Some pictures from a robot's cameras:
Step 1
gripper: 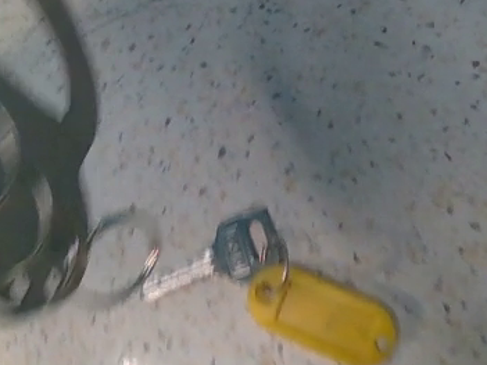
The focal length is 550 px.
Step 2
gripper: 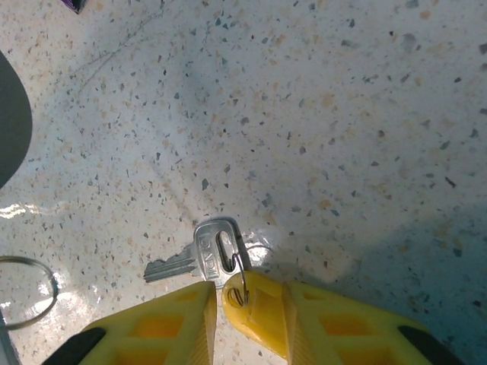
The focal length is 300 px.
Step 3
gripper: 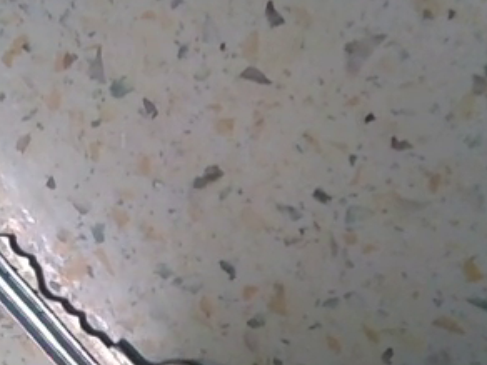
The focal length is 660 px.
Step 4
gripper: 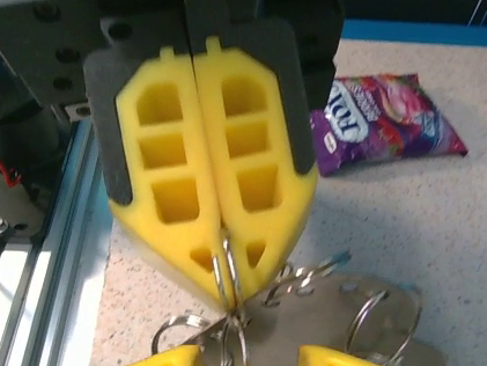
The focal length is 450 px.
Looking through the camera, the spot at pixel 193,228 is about 106 mm away.
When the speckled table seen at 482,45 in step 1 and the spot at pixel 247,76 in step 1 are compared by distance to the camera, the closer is the speckled table seen at 482,45 in step 1.
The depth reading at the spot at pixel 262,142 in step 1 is 197 mm.
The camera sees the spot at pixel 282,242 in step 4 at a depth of 108 mm.
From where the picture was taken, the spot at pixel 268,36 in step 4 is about 112 mm away.
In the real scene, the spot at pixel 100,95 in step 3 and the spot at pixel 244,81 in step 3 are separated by 20 mm, point to point.
